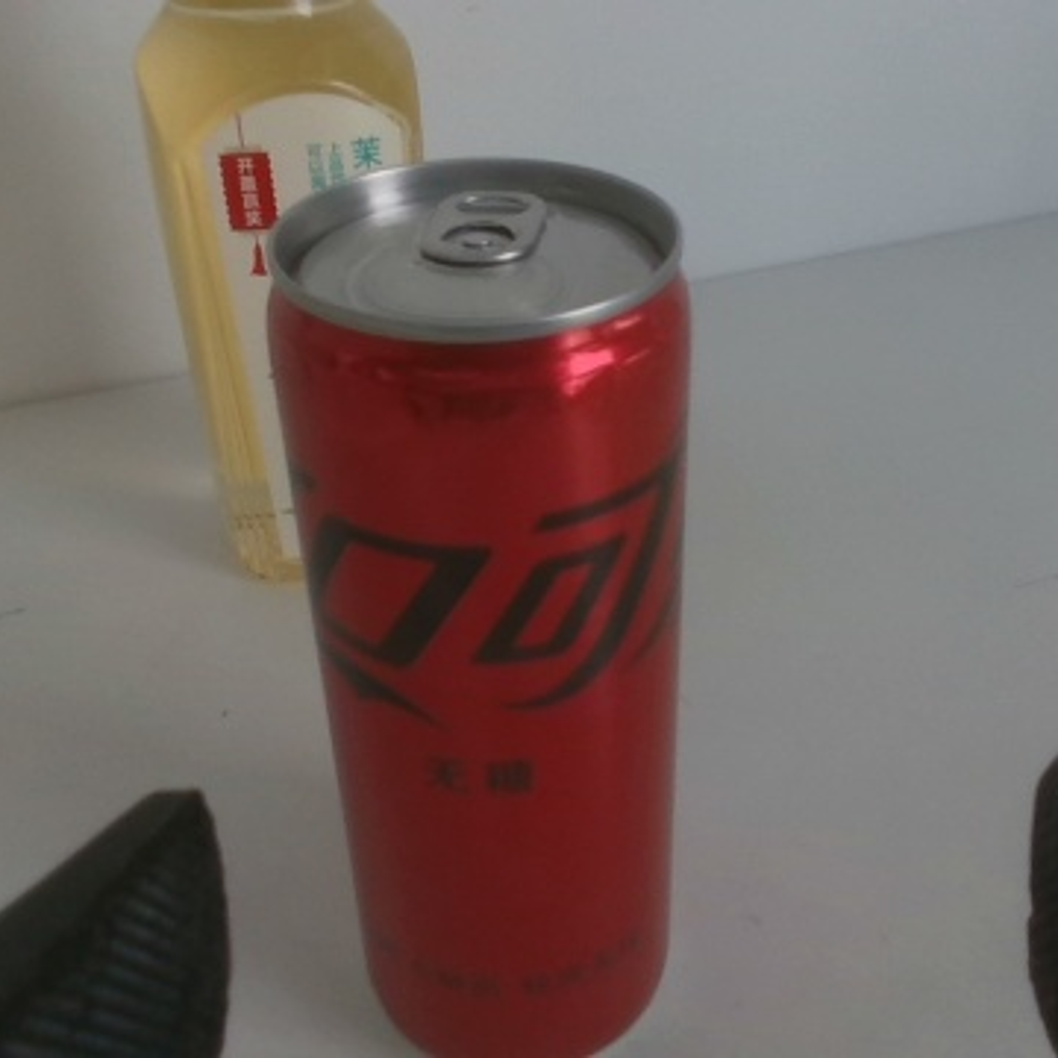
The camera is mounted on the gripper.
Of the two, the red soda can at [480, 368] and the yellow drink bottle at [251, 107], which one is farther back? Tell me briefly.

Probably the yellow drink bottle.

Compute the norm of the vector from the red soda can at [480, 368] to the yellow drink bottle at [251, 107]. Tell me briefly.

Best guess: 0.155 m.

